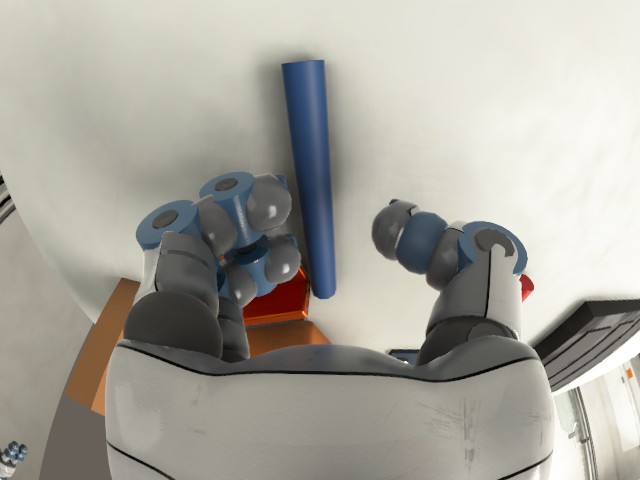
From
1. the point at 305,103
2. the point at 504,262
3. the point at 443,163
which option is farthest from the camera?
the point at 443,163

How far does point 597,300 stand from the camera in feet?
0.619

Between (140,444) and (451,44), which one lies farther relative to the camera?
(451,44)

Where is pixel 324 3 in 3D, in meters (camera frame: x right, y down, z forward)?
(0.002, -0.089, 0.070)

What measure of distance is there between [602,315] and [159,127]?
44.9cm

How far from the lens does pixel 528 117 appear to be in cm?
8.9

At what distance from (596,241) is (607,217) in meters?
0.026

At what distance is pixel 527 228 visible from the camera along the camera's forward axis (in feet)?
0.436

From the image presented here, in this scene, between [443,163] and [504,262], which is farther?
[443,163]

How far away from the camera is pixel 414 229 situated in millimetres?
86

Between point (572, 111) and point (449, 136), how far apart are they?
81 millimetres

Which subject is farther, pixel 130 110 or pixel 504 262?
pixel 130 110

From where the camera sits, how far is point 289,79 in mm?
80

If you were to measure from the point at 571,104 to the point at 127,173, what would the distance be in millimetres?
251

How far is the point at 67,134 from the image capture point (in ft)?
0.329

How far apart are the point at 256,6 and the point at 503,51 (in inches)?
4.09

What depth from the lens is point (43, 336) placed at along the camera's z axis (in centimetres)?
142.0

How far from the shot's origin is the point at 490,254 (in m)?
0.067

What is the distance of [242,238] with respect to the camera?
9.1 centimetres

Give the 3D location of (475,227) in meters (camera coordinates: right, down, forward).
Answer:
(0.054, -0.004, 0.079)

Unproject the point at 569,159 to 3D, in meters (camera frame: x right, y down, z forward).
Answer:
(0.145, -0.047, 0.097)

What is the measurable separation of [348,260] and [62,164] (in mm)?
213

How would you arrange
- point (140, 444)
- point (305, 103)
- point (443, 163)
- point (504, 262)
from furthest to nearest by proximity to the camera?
point (443, 163) → point (305, 103) → point (504, 262) → point (140, 444)
